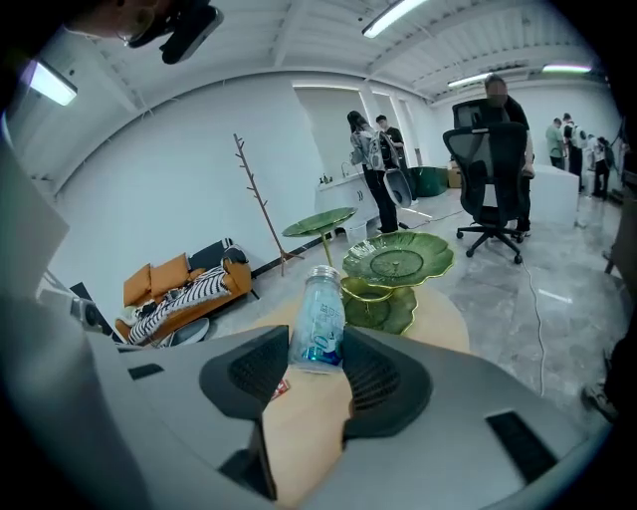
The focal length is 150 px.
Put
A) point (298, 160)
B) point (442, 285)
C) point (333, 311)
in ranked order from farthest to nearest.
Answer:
1. point (298, 160)
2. point (442, 285)
3. point (333, 311)

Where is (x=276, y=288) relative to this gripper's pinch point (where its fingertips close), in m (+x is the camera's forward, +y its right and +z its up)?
(1.473, -0.433, -0.326)

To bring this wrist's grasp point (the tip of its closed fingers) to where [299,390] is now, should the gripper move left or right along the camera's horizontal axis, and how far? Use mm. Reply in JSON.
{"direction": "left", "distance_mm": 29}

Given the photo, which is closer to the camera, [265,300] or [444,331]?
[444,331]

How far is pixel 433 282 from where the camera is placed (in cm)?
91.5

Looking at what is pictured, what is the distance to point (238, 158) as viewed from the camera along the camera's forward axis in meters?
1.605

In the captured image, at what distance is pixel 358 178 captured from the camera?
71.98 inches

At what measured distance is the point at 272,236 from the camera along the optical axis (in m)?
2.031

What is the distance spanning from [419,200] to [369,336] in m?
3.539

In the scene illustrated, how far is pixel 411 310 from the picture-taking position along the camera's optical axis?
0.293m

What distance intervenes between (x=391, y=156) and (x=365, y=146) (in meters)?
0.314

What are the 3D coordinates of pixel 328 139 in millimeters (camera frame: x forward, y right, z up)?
(2046, 193, 1796)

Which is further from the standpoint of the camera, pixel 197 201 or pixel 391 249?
pixel 197 201

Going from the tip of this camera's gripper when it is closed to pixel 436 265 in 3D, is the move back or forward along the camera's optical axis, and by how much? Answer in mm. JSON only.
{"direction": "forward", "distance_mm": 103}

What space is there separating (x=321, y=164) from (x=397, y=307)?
2.294 m

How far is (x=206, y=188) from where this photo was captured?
5.020ft

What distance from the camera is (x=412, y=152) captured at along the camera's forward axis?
3.005 m

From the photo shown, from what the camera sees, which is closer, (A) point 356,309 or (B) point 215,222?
(A) point 356,309

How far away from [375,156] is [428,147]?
3.433 metres

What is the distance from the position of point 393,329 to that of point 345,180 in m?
1.816

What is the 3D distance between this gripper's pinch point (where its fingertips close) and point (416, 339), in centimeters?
29.5

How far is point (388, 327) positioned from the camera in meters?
0.295

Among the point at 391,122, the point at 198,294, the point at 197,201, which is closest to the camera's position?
the point at 198,294

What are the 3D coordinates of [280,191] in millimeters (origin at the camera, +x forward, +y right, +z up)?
(1935, -498, 842)

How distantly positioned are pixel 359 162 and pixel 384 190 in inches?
17.61

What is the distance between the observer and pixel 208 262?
1.610m

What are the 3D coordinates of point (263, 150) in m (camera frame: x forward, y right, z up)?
(1.708, -0.709, 1.360)
